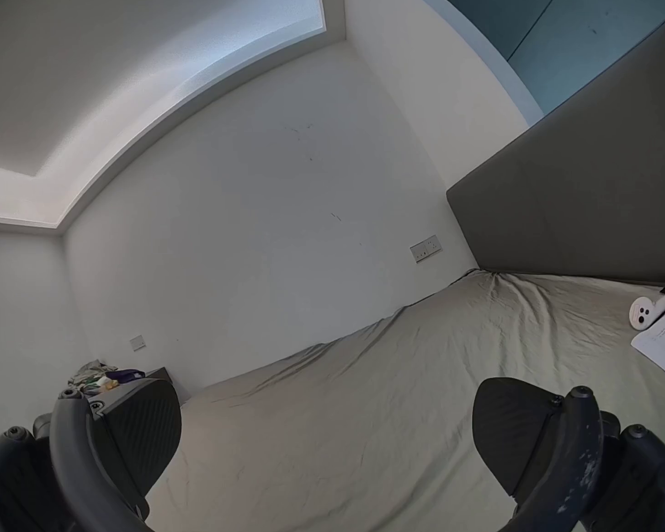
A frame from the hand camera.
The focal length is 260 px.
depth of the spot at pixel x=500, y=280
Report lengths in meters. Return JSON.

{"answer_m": 1.044}

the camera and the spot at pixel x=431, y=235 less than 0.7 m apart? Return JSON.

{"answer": false}

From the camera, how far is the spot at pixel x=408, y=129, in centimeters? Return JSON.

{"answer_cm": 144.0}

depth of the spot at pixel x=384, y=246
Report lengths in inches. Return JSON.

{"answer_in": 58.2}

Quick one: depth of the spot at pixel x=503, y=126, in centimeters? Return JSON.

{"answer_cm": 71.3}

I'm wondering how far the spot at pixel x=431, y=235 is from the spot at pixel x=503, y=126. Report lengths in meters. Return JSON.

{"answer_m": 0.807}

